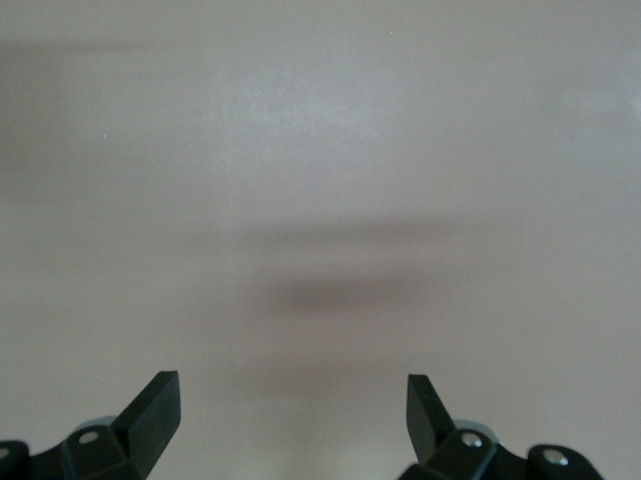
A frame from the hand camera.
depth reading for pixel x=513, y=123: 51 cm
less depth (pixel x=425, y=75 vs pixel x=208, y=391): pixel x=425, y=75
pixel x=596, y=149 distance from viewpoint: 51 cm
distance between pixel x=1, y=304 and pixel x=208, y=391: 32 cm
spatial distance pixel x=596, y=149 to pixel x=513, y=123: 12 cm
